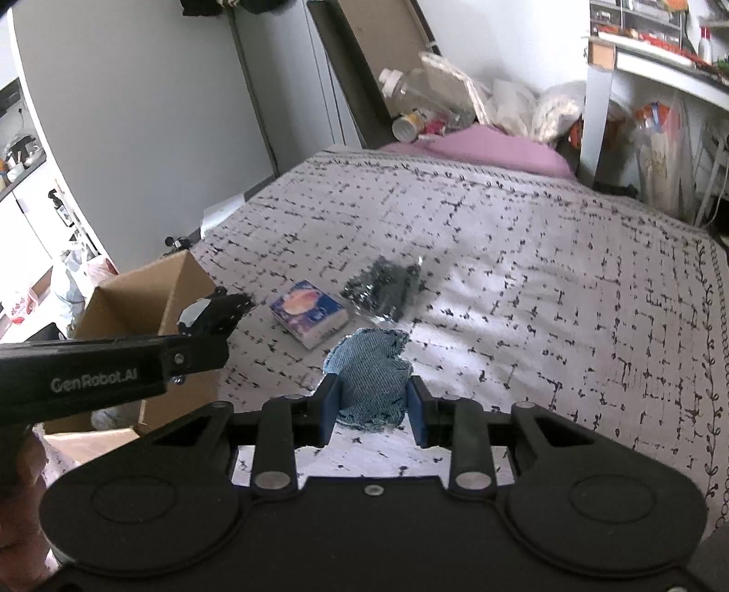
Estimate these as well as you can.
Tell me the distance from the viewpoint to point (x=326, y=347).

32.2 centimeters

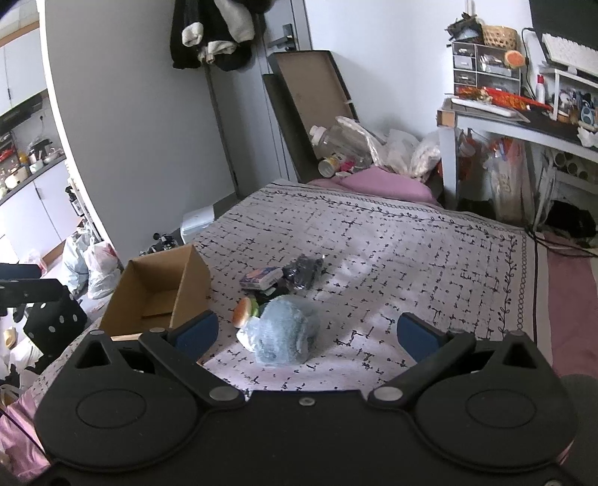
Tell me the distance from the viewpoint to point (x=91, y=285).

123.9 centimeters

